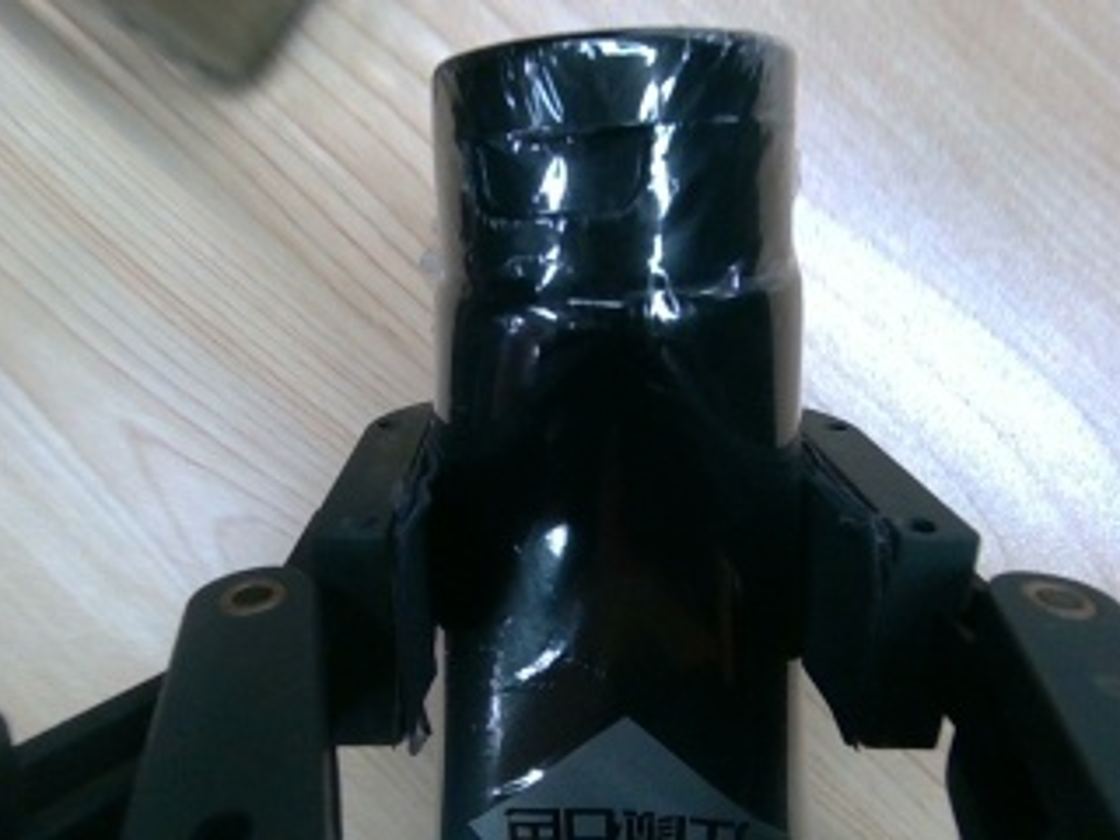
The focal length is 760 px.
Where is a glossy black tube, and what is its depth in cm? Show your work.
Pixel: (610, 568)
Edges: (439, 434), (796, 437)
Apparent span = √((796 − 439)² + (437 − 434)²) = 357 px
True span ≈ 3.8 cm
Distance = focal length × true span / apparent span = 760 × 3.8 / 357 = 8.1 cm
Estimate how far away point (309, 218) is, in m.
0.16
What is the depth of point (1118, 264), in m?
0.14
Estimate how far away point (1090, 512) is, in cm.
14.5
